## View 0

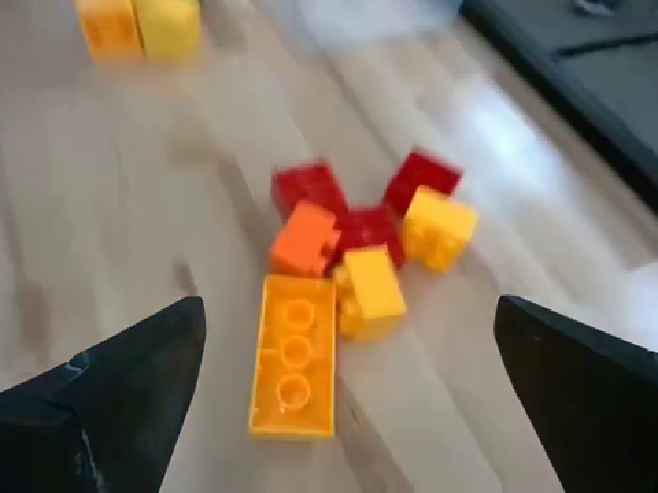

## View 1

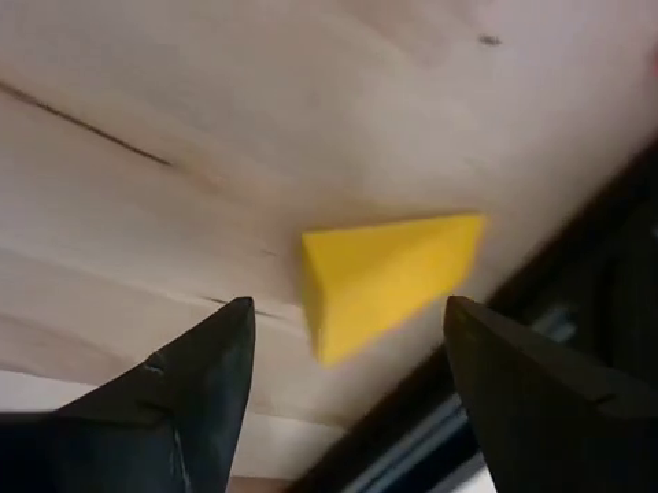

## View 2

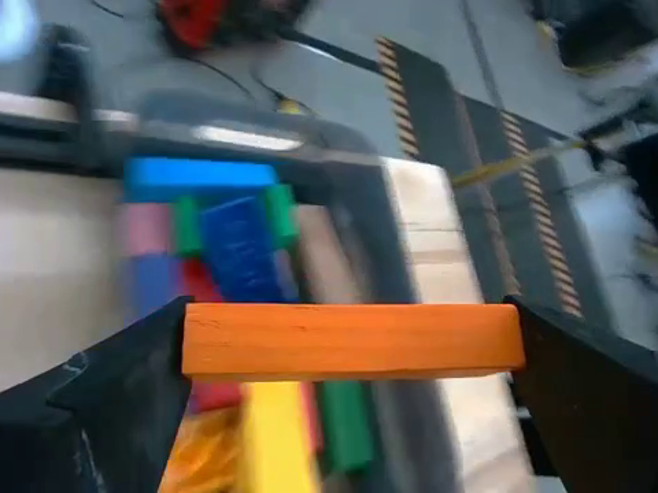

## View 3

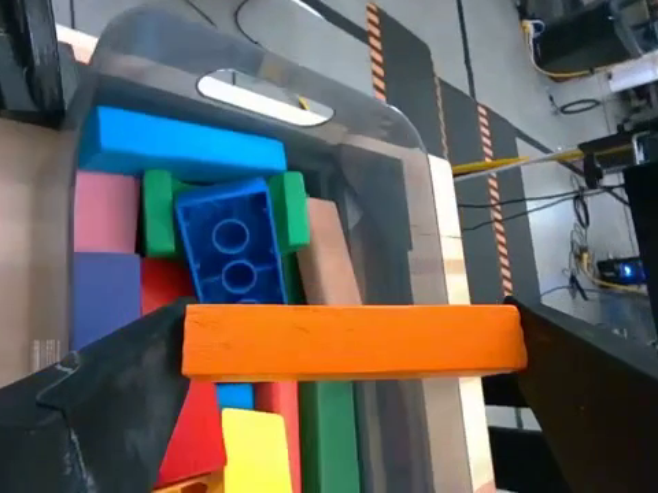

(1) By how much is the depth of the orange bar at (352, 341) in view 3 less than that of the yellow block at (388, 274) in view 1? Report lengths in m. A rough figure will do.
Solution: 0.04 metres
